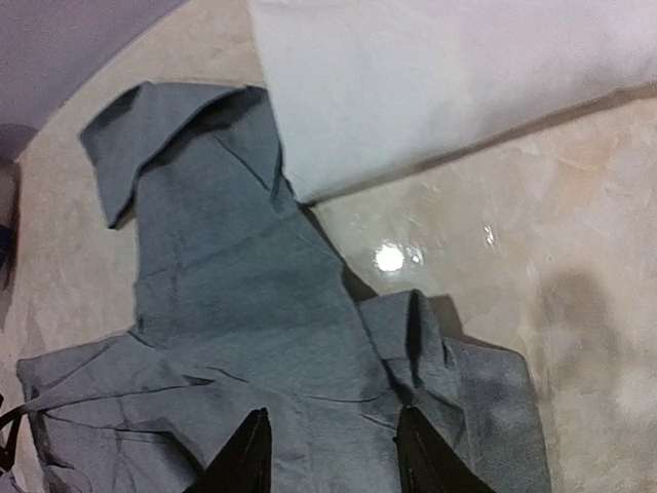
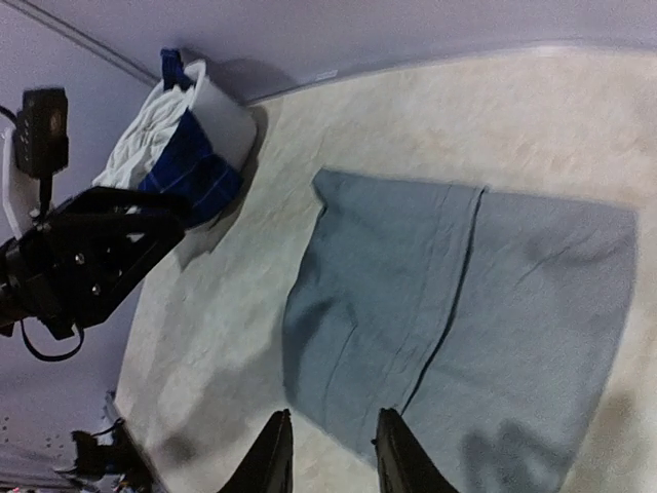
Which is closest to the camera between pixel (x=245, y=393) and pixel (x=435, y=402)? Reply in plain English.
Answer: Pixel (x=435, y=402) is nearer.
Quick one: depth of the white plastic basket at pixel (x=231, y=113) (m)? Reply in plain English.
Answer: 0.509 meters or so.
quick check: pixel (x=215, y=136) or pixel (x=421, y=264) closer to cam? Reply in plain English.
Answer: That would be pixel (x=421, y=264).
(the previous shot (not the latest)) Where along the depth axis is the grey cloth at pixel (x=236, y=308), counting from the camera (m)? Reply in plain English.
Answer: It's about 0.209 meters away.
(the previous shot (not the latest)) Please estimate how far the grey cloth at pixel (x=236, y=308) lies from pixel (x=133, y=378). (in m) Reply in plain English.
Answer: They're about 0.136 meters apart.
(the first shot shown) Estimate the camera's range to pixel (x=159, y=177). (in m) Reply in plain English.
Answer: Its depth is about 0.250 meters.
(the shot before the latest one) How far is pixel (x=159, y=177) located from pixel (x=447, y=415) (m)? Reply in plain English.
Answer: They're about 0.253 meters apart.
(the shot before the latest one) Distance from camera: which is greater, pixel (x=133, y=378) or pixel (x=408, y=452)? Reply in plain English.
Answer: It would be pixel (x=133, y=378).
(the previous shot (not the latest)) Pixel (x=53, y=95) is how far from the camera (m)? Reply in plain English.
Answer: That's 0.412 meters.
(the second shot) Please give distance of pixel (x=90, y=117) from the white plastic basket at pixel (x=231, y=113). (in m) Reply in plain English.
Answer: Roughly 0.369 meters in a straight line.
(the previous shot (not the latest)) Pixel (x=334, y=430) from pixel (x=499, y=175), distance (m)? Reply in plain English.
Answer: approx 0.163 meters
